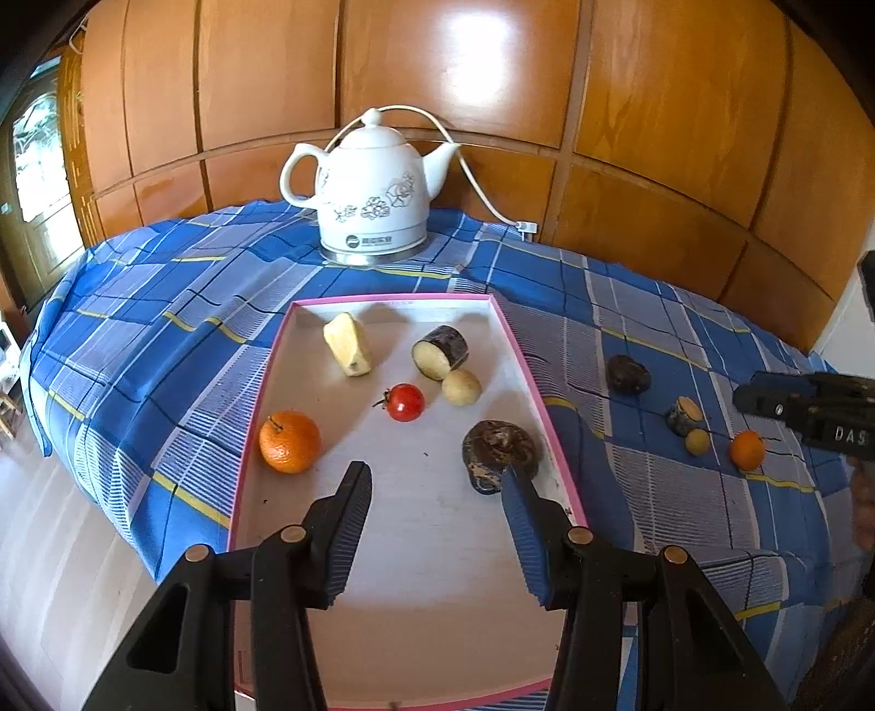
To get the white ceramic kettle sliding away from the small yellow fruit @ (698, 440), which side of it do I hit, left or right, camera view?

right

Which would a tape measure from the camera show a smaller reading for, the cherry tomato @ (404, 402) or the white ceramic kettle?

the cherry tomato

Suppose the lens is sharp at the distance of the small yellow fruit @ (698, 440). Is the white ceramic kettle blurry from being in front of the focus or behind the focus?

behind the focus

Which way in the image would the small yellow fruit @ (698, 440) need to slide to cover the yellow wedge, left or right?

left

Were the wrist camera rolled upside down about its lens axis, would the yellow wedge show up to the left or right of the dark lumpy fruit @ (499, 452)?

right

